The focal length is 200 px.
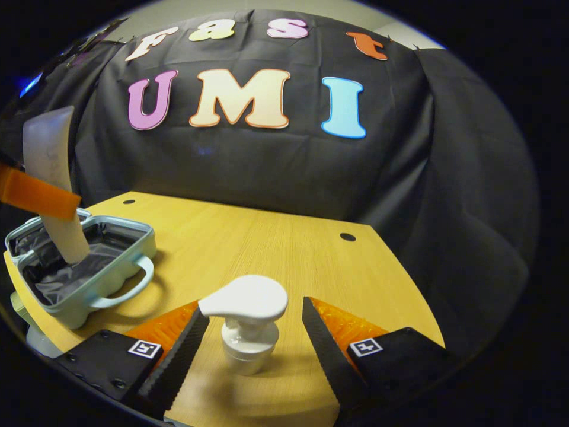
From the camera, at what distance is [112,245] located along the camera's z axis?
1.027ft

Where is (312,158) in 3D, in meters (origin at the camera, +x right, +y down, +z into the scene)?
(0.111, -0.237, 0.688)

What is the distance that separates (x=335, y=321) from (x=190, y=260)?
375 millimetres

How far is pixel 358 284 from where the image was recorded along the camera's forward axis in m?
0.387

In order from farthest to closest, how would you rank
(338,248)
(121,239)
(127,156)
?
(127,156)
(338,248)
(121,239)

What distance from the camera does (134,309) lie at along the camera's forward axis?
206 millimetres

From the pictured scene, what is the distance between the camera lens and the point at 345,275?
16.46 inches

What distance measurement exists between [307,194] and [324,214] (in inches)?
4.85

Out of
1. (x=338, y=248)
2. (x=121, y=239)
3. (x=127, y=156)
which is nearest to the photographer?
(x=121, y=239)

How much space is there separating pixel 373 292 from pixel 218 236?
438mm

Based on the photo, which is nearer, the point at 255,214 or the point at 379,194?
the point at 255,214

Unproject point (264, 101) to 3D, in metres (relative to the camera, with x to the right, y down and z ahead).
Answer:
(-0.057, -0.482, 0.602)

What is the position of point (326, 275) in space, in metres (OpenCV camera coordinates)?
(0.100, 0.160, 0.412)

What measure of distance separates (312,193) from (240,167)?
30.3cm

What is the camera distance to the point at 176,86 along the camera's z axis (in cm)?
52.6

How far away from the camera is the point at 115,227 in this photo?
31.9 cm

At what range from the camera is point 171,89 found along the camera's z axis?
52.7 centimetres

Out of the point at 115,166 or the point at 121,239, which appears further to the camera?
the point at 115,166

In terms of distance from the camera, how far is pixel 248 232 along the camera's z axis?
55.8 centimetres

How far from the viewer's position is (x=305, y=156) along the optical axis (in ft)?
2.247

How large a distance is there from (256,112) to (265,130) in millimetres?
87

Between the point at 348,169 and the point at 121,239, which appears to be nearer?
the point at 121,239

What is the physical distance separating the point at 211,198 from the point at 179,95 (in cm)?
54.0
